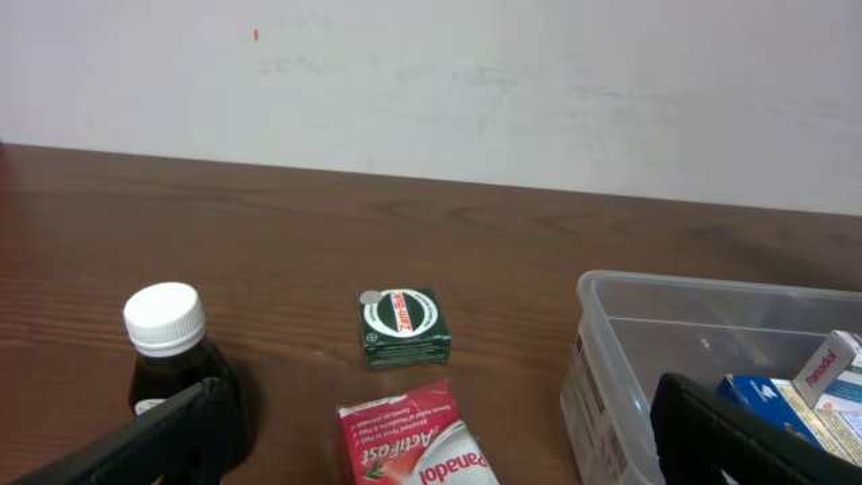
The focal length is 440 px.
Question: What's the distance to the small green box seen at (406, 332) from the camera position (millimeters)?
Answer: 318

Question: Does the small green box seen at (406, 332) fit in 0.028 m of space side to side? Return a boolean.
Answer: False

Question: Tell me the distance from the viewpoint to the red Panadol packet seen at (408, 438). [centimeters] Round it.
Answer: 23

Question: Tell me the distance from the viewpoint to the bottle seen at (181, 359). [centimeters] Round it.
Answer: 20

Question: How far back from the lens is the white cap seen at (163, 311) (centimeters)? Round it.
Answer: 19

